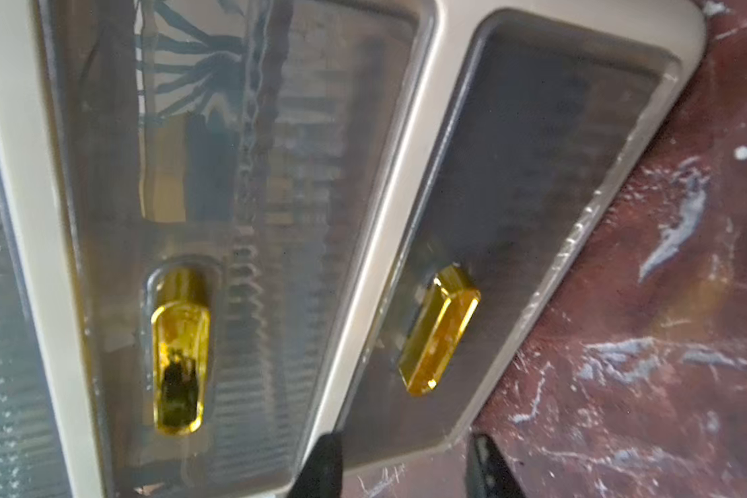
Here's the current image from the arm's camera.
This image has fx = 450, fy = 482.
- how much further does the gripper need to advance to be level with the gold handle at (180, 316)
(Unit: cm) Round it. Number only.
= 2
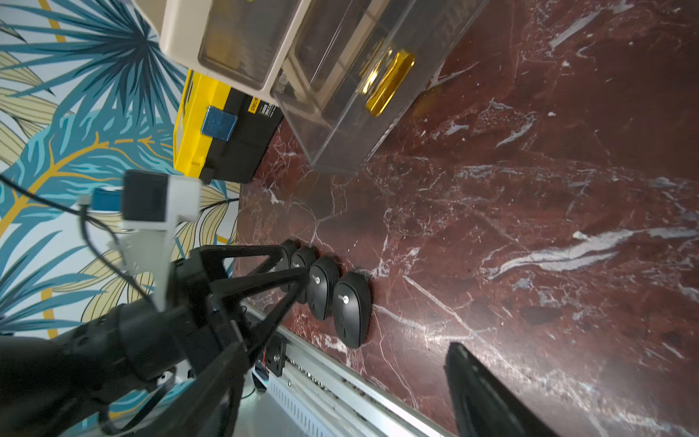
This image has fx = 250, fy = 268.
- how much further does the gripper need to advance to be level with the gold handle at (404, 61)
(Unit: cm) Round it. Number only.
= 15
